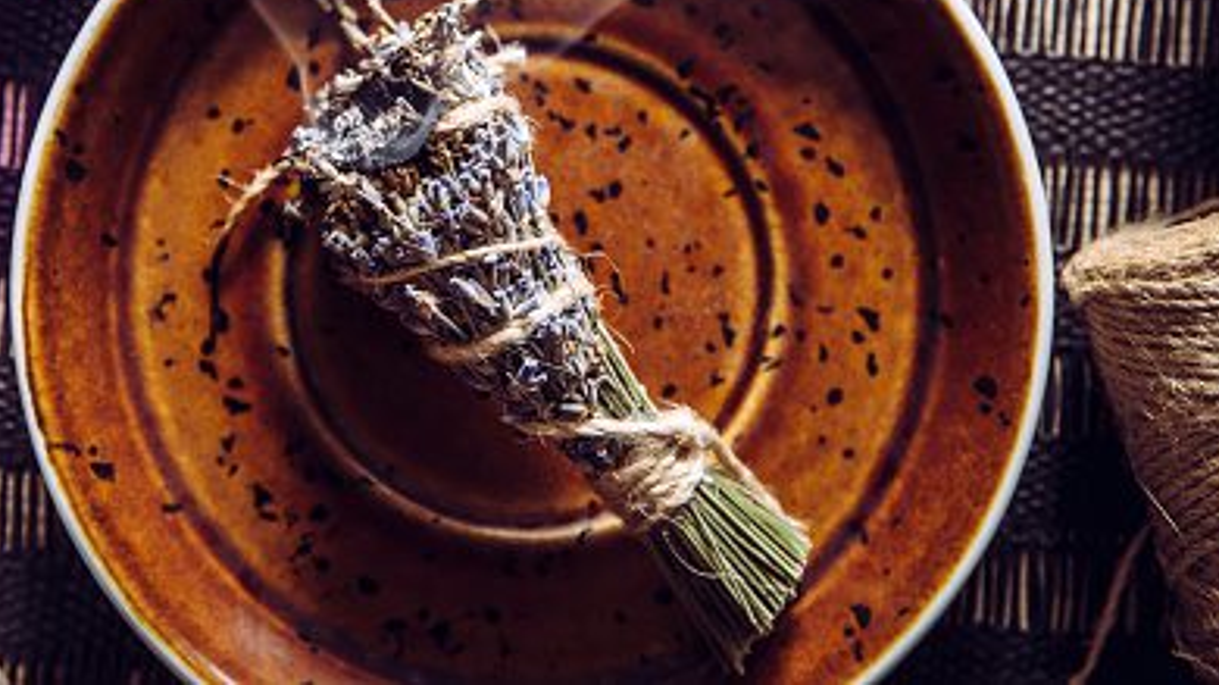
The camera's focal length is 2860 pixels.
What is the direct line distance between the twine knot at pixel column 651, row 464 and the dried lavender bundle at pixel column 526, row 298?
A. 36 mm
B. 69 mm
A.
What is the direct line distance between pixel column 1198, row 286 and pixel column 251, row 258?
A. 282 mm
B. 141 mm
B.
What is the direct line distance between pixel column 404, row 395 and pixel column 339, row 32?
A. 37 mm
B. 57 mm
B.
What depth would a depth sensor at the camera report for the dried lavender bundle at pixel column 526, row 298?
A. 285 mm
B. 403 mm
B.
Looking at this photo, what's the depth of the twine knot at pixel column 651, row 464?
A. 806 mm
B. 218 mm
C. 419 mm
C.
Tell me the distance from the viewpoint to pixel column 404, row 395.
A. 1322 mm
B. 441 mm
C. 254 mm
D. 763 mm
B.
